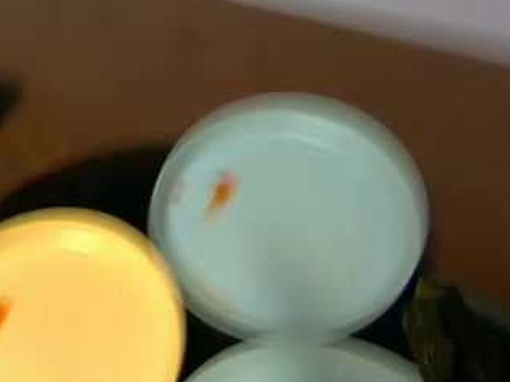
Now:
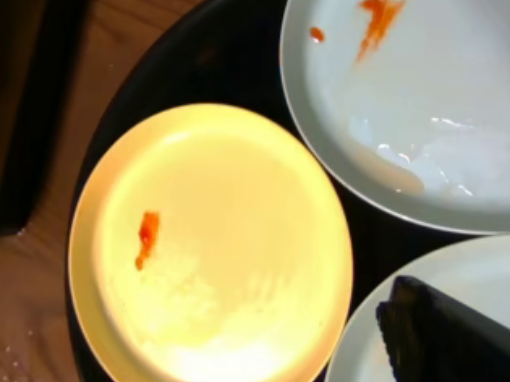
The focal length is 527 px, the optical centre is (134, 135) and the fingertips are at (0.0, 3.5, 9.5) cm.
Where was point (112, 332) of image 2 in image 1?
out of view
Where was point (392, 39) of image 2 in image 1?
[228, 212]
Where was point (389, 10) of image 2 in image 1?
[227, 192]
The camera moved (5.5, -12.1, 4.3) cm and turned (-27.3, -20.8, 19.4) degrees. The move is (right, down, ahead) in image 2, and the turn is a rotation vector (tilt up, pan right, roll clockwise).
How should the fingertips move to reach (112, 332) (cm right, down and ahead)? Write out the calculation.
Same point in image 1: out of view, so can't triangulate
Estimated depth ≈ 34.6 cm
Right of the camera = (x - centre x) · depth / focal length = (112 - 134) · 34.6 / 527 = -1.4 cm
Down from the camera = (y - centre y) · depth / focal length = (332 - 135) · 34.6 / 527 = 12.9 cm
From the fingertips = (right, down, depth) - fingertips = (-1.4, 12.9, 34.6) - (0.0, 3.5, 9.5) = (-1.4, 9.4, 25.1) cm
Between the fingers? no
